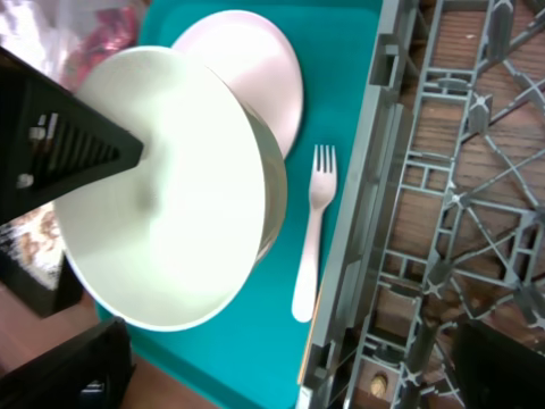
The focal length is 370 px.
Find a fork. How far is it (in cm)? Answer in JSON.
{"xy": [324, 177], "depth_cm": 32.1}
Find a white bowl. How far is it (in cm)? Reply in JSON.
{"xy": [170, 226], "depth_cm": 21.0}
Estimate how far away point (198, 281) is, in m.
0.19
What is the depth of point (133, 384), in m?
0.44
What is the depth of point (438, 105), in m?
0.28
